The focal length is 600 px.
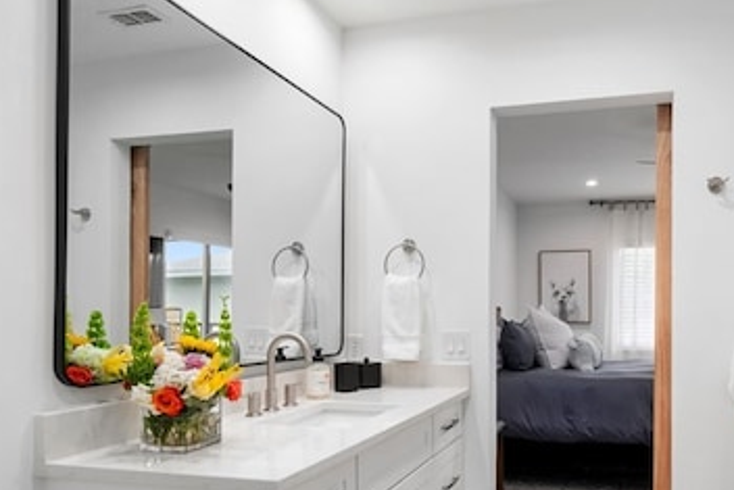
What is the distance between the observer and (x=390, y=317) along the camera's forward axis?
2569 millimetres

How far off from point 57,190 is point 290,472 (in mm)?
855

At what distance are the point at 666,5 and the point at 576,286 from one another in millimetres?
4503

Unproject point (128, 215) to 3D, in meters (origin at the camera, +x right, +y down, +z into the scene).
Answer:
(-0.60, -0.07, 1.76)

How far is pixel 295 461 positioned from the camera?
1335mm

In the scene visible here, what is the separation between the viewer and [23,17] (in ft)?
5.11

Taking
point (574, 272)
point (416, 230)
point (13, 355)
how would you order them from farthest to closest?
point (574, 272) > point (416, 230) > point (13, 355)

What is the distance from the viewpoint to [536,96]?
2509 millimetres

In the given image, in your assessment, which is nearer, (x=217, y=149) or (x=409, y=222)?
(x=217, y=149)

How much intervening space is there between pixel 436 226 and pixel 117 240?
4.24ft

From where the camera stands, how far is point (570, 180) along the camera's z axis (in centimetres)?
561

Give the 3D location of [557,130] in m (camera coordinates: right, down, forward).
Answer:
(1.37, -0.81, 4.22)

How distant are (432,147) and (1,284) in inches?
66.3

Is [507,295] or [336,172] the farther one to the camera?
[507,295]

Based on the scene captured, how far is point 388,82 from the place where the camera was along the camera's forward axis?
2796 millimetres

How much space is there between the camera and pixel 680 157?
2237mm

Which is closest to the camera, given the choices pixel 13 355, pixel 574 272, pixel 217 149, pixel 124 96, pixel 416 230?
pixel 13 355

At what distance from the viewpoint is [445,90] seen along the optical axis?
2.67m

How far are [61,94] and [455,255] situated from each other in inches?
58.4

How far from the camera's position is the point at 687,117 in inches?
88.4

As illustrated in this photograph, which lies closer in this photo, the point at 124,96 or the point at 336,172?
the point at 124,96

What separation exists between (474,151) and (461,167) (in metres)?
0.09

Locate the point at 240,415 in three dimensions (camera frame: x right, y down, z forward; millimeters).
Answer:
(-398, 568, 2053)
